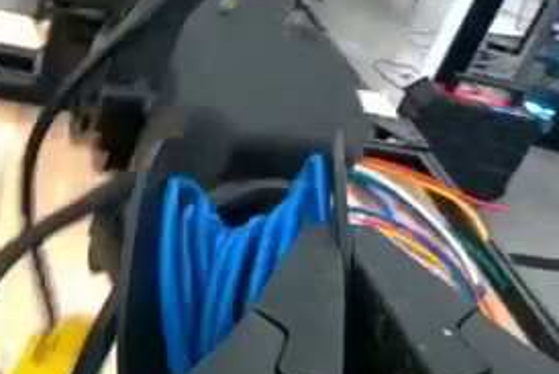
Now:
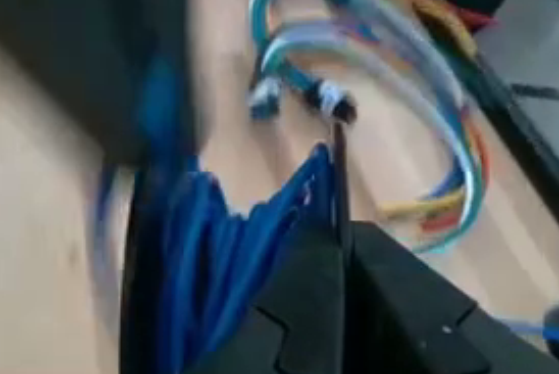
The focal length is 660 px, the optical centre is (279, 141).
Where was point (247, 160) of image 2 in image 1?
hidden
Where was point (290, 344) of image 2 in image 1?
on the gripper
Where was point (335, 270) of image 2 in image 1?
on the gripper
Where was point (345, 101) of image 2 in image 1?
hidden
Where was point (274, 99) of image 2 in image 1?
hidden
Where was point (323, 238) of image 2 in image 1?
on the gripper
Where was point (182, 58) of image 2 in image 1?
moved
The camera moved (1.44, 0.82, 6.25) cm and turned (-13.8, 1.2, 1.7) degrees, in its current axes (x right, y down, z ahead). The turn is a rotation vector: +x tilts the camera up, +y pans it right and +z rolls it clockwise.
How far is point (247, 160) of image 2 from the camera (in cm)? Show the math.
Match in image 1: hidden, so can't triangulate
Estimated depth ≈ 39.6 cm
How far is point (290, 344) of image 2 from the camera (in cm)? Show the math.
Match in image 1: it moves with the camera, so can't triangulate
Estimated depth ≈ 6.5 cm
